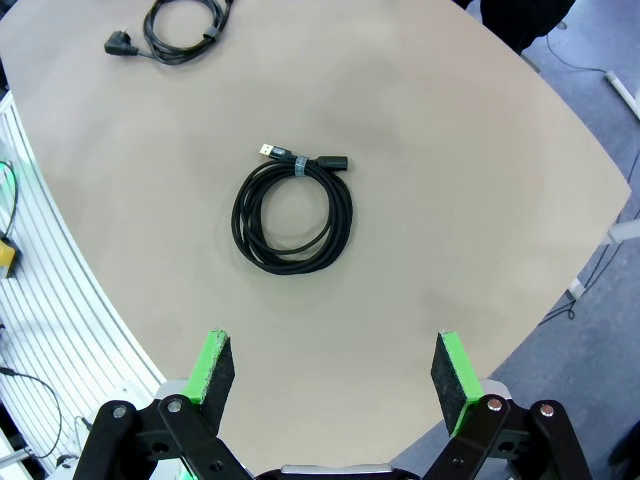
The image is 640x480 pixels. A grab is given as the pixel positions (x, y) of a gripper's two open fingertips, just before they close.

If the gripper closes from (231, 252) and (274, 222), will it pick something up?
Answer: Yes

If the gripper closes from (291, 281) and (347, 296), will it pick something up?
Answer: No

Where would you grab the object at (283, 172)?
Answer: [[316, 217], [360, 226]]

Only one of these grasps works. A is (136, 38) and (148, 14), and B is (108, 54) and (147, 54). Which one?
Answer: B

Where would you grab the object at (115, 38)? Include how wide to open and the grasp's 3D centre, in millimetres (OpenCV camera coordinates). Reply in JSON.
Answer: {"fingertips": [[122, 63], [137, 33]], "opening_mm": 55, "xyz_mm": [-281, -293, 421]}

